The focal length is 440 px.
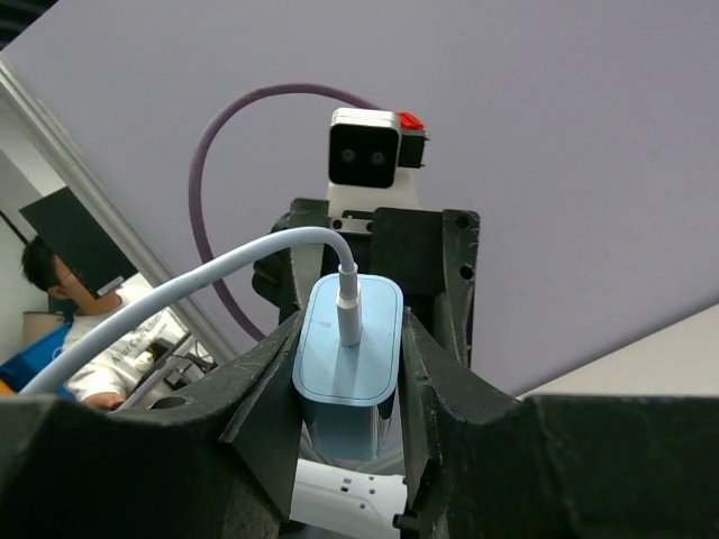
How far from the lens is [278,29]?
580mm

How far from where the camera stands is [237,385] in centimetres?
8.5

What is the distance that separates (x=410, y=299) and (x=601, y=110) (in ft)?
1.614

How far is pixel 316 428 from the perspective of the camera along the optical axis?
0.402 feet

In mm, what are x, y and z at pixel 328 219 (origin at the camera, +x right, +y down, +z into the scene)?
(-23, -27, 253)

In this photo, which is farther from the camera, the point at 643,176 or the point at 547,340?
the point at 547,340

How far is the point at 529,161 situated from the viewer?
610 millimetres

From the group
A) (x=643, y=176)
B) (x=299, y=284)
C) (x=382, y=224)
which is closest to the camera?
(x=299, y=284)

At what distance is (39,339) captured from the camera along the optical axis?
7.575ft

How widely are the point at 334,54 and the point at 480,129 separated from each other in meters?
0.221

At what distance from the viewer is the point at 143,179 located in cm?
66.4

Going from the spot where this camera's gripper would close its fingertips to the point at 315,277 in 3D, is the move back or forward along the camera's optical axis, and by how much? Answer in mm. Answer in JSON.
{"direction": "forward", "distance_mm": 68}

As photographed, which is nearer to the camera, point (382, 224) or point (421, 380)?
point (421, 380)

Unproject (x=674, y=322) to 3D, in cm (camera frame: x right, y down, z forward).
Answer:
(46.8, 8.5, 66.7)

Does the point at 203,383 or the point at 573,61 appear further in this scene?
the point at 573,61

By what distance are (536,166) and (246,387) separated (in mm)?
609

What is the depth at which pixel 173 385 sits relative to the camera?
0.897m

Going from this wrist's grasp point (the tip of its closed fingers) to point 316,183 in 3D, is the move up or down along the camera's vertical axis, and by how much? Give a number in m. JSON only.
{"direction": "up", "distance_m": 0.139}

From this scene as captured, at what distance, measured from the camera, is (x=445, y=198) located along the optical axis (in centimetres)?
63.7

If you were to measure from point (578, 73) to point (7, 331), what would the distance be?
9.935 ft

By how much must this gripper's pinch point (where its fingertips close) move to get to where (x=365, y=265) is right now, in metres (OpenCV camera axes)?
(0.004, -0.019, 0.112)

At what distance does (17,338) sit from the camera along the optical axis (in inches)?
96.99

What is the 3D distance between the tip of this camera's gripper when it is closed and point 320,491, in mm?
387

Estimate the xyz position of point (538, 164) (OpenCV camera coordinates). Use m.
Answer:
(0.237, -0.143, 0.610)

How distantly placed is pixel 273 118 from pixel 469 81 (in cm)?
26.9

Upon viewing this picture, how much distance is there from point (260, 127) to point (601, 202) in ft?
1.614

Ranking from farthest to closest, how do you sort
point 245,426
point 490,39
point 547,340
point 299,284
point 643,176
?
1. point 547,340
2. point 643,176
3. point 490,39
4. point 299,284
5. point 245,426
